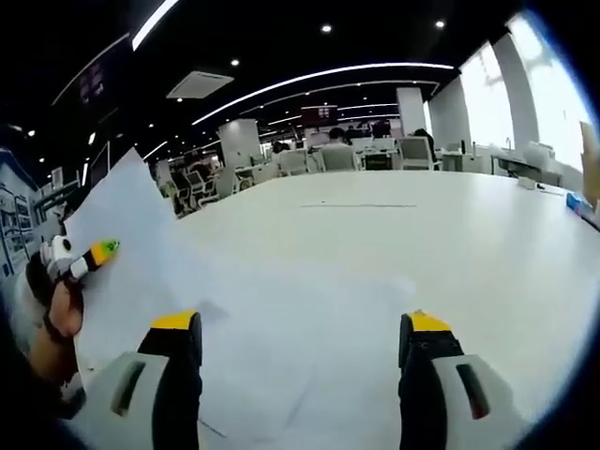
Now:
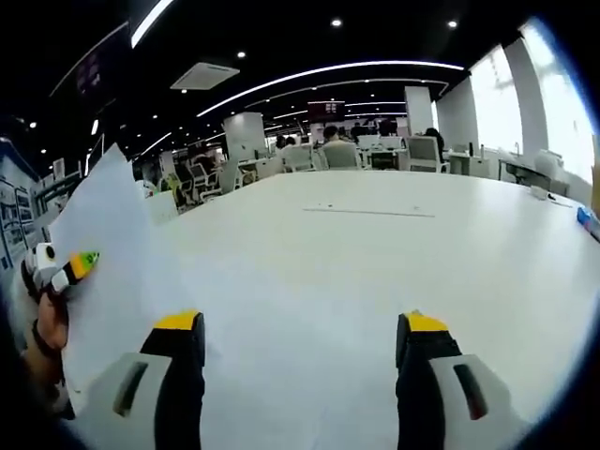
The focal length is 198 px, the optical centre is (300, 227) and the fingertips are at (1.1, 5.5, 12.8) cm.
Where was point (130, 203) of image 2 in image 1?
[147, 201]
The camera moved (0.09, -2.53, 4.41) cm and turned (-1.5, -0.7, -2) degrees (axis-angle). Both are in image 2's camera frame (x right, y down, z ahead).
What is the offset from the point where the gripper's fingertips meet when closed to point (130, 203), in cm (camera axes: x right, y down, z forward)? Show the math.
In image 1: (147, 201)
Lens distortion: too large to triangulate
Estimated depth: about 19.5 cm
Right of the camera: about -23.2 cm
Down from the camera: about -3.2 cm
From the fingertips = (right, down, depth) - fingertips = (-23.2, -3.2, 19.5) - (1.1, 5.5, 12.8) = (-24.3, -8.7, 6.7) cm
If I closed now, would that point be between the fingertips? no
